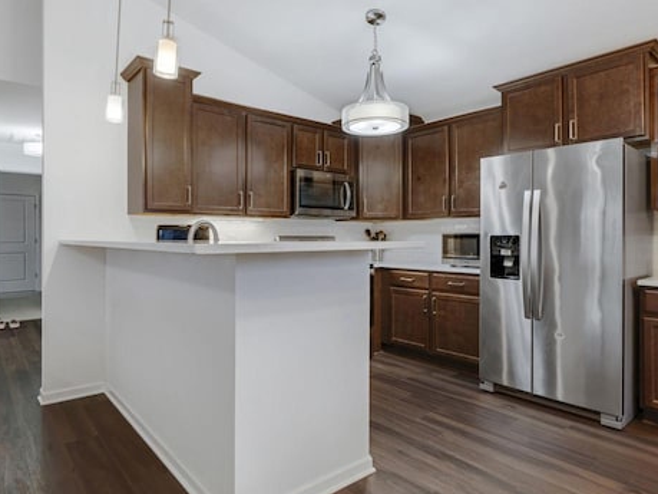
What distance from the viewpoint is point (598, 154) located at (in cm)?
274

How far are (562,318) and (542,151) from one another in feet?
3.67

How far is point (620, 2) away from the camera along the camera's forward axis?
267 cm

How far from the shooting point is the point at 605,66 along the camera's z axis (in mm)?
2972

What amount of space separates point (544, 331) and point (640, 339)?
546mm

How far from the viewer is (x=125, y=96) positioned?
11.2 ft

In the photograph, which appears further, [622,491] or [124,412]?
[124,412]

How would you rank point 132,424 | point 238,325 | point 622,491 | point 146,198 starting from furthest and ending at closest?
point 146,198, point 132,424, point 622,491, point 238,325

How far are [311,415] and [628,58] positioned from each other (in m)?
2.98

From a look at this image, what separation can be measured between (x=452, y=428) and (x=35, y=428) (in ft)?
8.32

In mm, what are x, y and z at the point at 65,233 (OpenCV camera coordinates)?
(-1939, -101, 3134)

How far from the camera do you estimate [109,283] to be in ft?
10.6

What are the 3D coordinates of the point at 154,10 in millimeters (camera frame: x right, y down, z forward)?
(-1471, -1979, 3567)

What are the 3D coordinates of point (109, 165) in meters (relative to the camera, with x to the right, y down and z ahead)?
(-1.72, -0.63, 3.34)

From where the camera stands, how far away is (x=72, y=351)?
321 centimetres

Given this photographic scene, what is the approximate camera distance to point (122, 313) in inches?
115

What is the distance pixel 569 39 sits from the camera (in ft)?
9.93

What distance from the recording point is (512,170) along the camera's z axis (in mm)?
3162

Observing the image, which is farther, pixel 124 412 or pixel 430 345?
pixel 430 345

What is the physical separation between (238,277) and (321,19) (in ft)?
8.38

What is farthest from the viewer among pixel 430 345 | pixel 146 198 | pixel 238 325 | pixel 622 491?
pixel 430 345

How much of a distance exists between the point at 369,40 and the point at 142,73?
1.79 m

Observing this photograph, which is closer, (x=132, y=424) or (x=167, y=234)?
(x=132, y=424)
